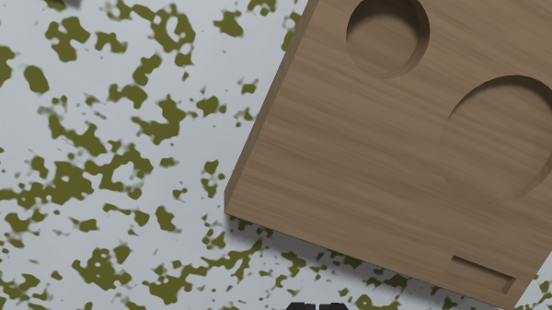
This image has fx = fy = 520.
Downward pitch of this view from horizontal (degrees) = 70 degrees
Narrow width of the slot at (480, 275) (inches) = 0.4 inches
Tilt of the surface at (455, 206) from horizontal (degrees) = 0 degrees
